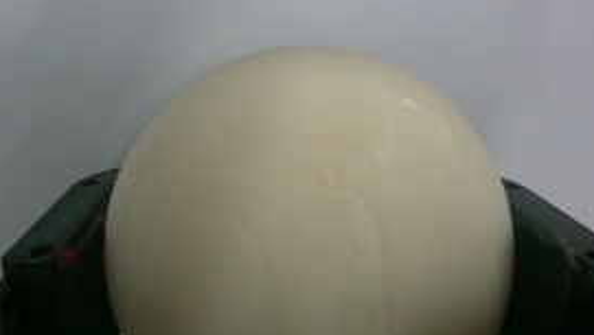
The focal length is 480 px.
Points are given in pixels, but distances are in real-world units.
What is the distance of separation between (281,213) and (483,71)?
6.8 centimetres

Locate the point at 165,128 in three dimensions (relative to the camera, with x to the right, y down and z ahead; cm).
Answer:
(-2.1, -0.6, 7.4)

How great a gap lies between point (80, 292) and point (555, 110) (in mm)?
108

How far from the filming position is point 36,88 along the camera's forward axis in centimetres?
10.3

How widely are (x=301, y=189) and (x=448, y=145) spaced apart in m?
0.024

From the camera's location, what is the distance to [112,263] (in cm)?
7.6

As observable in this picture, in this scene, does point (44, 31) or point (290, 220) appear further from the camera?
point (44, 31)

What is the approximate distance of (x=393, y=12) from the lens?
0.109m

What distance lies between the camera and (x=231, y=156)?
7.0 centimetres

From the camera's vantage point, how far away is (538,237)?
78mm

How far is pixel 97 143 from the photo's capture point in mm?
105

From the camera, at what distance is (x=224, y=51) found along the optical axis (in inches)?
4.19

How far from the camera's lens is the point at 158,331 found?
73mm

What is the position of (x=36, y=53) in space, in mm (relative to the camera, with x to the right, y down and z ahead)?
(-59, -26, 102)

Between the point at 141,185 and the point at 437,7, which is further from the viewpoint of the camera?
the point at 437,7

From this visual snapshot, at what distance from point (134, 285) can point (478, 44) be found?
0.295 feet

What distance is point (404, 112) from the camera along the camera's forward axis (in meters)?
0.074

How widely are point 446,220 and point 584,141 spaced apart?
6.2 cm

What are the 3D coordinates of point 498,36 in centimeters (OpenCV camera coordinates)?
(4.5, -2.9, 11.2)

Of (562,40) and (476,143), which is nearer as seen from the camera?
(476,143)

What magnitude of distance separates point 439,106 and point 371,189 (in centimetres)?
1.9
